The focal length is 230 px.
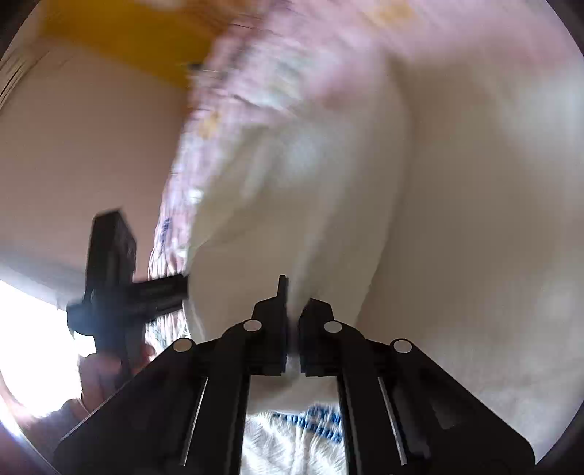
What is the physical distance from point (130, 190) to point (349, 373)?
160.9 cm

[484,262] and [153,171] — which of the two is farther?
[153,171]

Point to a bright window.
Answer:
(33,346)

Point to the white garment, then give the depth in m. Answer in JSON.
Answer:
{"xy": [456, 219], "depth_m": 0.129}

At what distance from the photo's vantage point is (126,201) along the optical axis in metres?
1.180

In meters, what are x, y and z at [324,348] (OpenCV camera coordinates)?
(0.012, 0.045, 0.073)

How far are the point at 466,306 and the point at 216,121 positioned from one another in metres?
0.658

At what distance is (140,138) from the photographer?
1236 millimetres

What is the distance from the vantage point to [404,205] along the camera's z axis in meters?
0.162

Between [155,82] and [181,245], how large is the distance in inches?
63.00

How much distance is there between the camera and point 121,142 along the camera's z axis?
3.704 ft

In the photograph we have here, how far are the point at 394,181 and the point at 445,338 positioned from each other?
12.6 cm

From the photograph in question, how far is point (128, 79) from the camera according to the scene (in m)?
1.082

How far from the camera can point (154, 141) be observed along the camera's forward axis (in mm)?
1313

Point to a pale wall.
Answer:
(84, 154)

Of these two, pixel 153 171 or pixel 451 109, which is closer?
pixel 451 109

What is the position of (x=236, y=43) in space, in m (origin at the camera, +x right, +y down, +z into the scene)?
(-0.216, -0.705, 0.642)

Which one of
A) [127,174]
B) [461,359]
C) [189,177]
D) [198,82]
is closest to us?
[461,359]

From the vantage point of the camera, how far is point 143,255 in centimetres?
126.1

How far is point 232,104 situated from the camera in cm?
52.0
